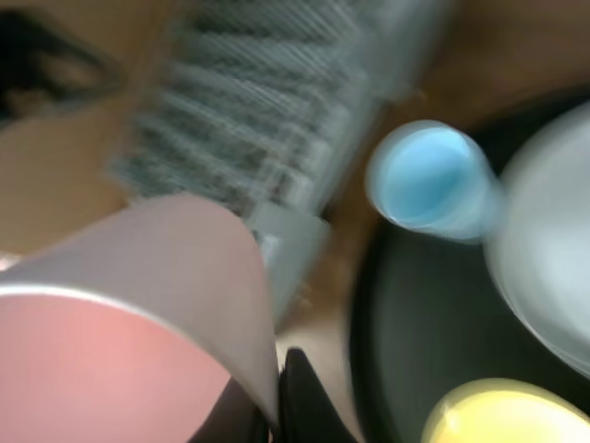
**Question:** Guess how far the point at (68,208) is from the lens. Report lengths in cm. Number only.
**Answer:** 86.6

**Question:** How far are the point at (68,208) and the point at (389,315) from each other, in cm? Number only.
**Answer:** 77.8

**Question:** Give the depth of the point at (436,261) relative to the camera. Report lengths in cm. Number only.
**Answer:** 36.1

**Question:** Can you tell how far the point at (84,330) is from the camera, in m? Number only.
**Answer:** 0.117

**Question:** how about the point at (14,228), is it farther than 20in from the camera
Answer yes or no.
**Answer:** yes

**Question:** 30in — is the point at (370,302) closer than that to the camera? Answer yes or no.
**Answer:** yes

